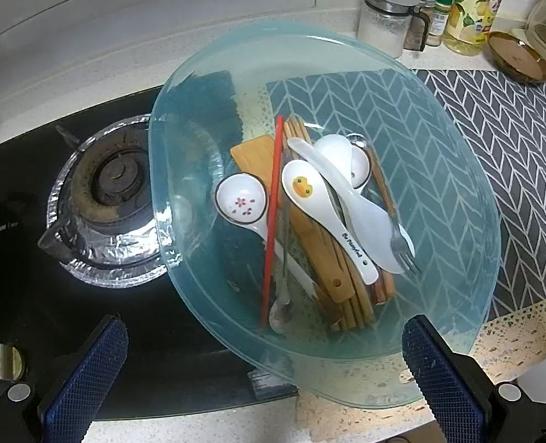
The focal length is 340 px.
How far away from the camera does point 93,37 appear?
0.407 m

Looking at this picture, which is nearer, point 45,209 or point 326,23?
point 45,209

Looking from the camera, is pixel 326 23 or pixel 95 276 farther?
pixel 326 23

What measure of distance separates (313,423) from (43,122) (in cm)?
54.7

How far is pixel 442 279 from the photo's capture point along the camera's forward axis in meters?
0.310

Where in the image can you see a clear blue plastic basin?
(448, 135)

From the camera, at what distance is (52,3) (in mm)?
330

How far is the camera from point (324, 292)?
28.8 cm

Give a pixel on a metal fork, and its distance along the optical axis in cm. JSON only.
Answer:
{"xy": [403, 243], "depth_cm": 31.0}

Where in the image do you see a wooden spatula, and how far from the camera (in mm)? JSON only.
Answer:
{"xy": [254, 157], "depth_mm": 358}

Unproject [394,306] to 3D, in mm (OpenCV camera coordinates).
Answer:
(112, 78, 294)

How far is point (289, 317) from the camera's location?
0.276 m

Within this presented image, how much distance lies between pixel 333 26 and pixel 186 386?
537 millimetres

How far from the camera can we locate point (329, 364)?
17.6 centimetres

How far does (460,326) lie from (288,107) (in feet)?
1.025

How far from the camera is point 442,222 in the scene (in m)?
0.336

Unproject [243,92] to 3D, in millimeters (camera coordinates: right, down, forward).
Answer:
(-36, -163, 408)

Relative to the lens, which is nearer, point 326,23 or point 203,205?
point 203,205

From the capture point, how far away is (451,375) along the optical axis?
74mm

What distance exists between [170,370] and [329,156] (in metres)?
0.259

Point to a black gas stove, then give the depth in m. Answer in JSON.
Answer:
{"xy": [5, 235], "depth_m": 0.344}
